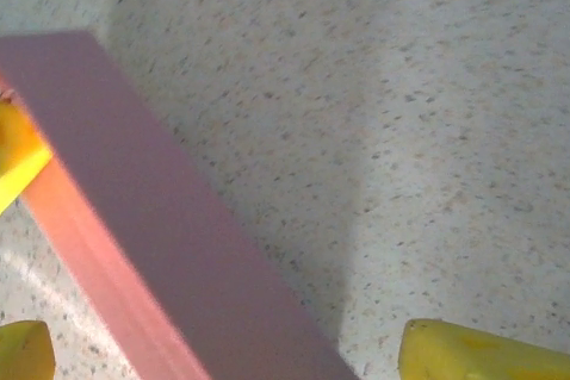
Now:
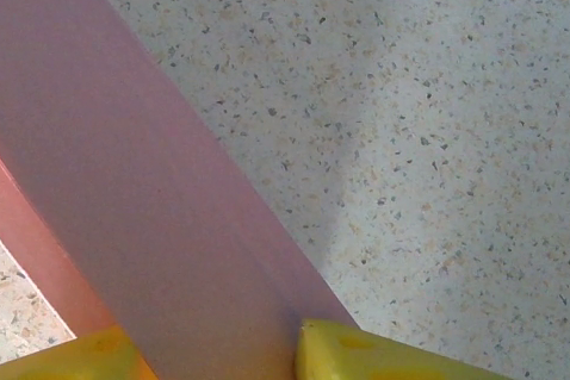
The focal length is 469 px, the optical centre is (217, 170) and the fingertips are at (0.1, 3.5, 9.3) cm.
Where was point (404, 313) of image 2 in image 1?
[413, 254]
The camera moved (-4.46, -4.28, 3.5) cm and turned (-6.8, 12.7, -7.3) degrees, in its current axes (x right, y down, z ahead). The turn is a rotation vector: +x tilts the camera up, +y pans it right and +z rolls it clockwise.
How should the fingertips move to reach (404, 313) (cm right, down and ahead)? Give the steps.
Same point in image 1: (413, 254)
Lens distortion: small
With the camera's turn undone = (413, 254) rotated by (6.8, -12.7, 7.3) degrees = (290, 210)
Shift in x = 290 - 404 = -114 px
Pixels from centre = 290 - 217 = 73 px
Depth = (focal length * move right - pixels from centre * move ahead) / shift = (469 * (-4.46) - 73 * 3.5) / (-114) = (-2091.74 - 255.5) / (-114) = -2347.24 / (-114) = 20.6 cm
Right of the camera = (x - centre x) * depth / focal length = (404 - 217) * 20.6 / 469 = 8.2 cm
Down from the camera = (y - centre y) * depth / focal length = (313 - 170) * 20.6 / 469 = 6.3 cm
Offset = (right, down, depth) - fingertips = (8.2, 6.3, 20.6) - (0.1, 3.5, 9.3) = (8.1, 2.8, 11.3) cm
If I closed now, would that point be between the fingertips? no
